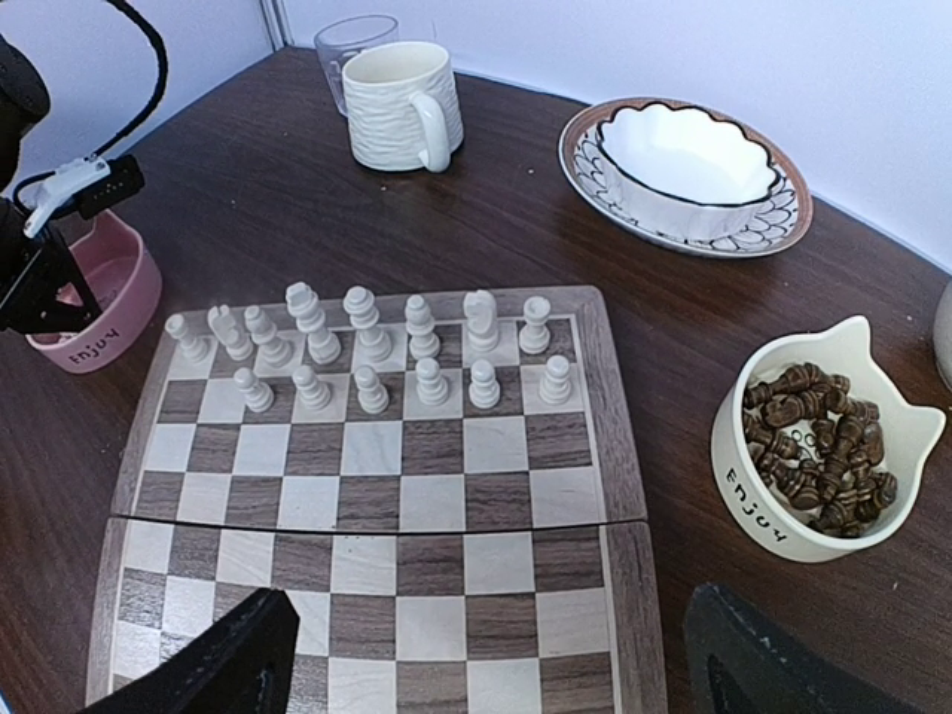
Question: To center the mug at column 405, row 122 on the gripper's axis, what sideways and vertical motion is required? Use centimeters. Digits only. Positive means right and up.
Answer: -6.5, 10.6

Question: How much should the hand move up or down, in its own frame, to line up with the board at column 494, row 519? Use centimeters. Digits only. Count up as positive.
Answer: -7.2

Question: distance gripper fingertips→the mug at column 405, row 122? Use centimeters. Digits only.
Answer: 37.0

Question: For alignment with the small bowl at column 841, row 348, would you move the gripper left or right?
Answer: right

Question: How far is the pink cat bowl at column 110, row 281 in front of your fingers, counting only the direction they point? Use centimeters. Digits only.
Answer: 28.0

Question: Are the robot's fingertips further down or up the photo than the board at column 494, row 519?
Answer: down

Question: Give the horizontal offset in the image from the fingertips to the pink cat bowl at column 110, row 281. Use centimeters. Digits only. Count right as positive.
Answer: -32.2

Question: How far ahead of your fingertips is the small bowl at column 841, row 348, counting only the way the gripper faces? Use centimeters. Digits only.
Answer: 16.6

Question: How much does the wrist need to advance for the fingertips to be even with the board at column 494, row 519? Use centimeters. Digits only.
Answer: 11.0

